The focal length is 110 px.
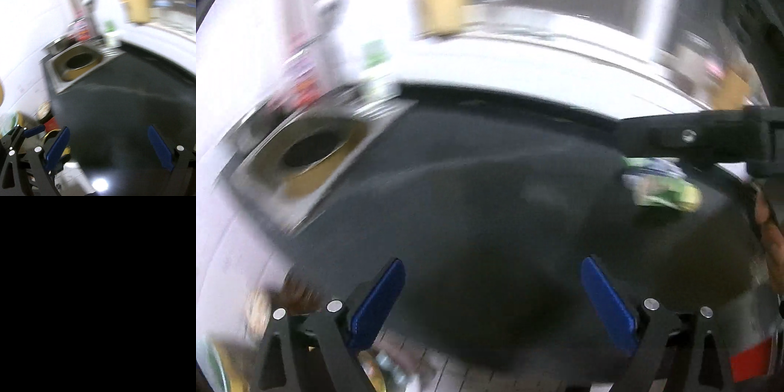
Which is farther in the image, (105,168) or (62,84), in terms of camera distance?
(62,84)

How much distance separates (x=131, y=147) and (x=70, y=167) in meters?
0.99

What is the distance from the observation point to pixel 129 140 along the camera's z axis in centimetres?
27.2

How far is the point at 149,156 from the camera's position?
0.23 meters

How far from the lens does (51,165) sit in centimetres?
6.6

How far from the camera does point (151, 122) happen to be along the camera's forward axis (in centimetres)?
27.9

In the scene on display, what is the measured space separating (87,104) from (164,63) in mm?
384

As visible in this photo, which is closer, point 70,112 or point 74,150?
point 74,150

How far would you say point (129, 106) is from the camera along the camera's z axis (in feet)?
1.10

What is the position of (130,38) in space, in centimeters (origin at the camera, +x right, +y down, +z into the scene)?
(17.0, -33.4, 50.0)

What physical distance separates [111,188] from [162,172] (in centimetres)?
14.4

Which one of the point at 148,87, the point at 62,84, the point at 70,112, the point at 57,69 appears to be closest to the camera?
the point at 148,87

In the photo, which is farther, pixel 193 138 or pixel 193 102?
pixel 193 102

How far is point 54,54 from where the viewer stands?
0.80 meters

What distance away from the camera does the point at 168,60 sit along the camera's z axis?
0.36 metres

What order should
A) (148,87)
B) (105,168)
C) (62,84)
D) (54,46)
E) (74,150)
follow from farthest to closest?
(54,46)
(62,84)
(148,87)
(74,150)
(105,168)

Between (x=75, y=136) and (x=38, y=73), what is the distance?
0.93 m

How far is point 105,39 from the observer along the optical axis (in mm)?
593

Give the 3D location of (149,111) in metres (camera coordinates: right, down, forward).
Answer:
(0.160, 0.044, 0.302)

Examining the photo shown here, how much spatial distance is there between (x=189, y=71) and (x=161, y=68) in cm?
13.3

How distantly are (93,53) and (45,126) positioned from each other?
3.095 ft

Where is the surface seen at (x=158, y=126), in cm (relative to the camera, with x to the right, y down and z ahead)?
(17.5, 8.5, 26.6)

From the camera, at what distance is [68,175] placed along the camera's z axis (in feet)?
2.88
